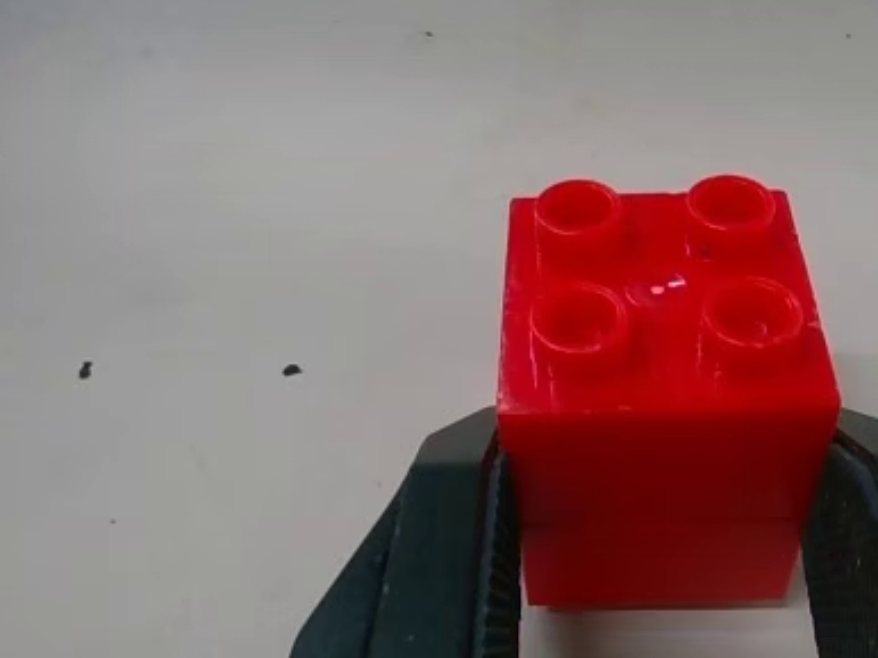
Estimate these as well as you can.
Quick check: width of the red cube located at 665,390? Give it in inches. 1.2 in
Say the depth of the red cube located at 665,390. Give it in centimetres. 7.9 cm
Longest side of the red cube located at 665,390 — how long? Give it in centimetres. 4.5 cm
